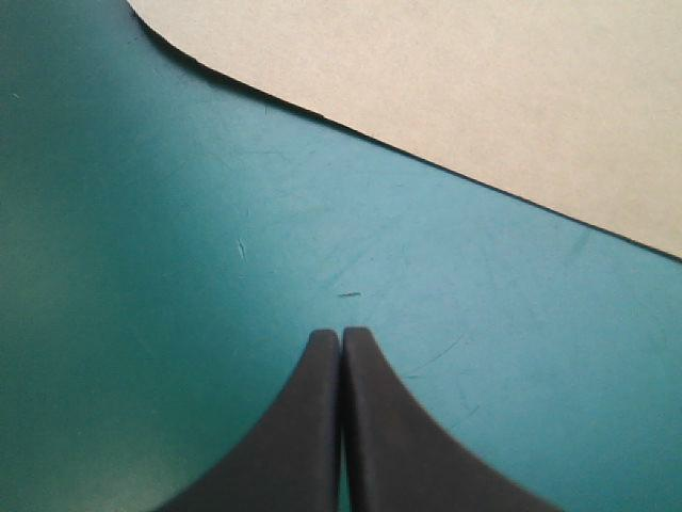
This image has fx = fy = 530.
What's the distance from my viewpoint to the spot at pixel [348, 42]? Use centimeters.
Maybe 25.9 centimeters.
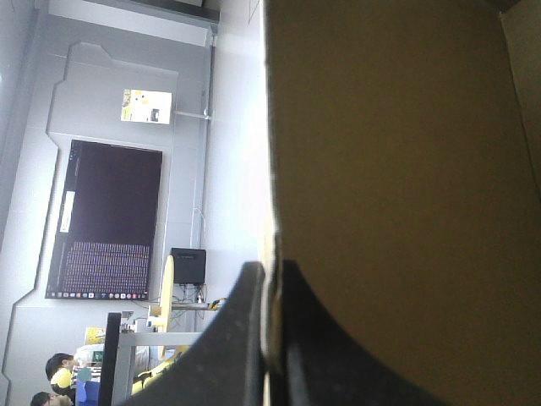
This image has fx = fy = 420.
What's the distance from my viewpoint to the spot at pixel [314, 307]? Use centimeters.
Maybe 8.9 centimeters.
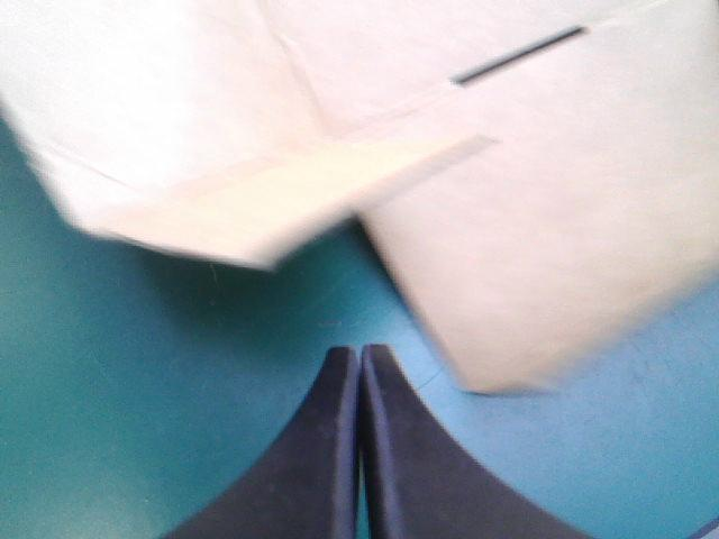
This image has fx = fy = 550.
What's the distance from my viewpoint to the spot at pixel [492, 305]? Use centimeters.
Maybe 22.5 centimeters.
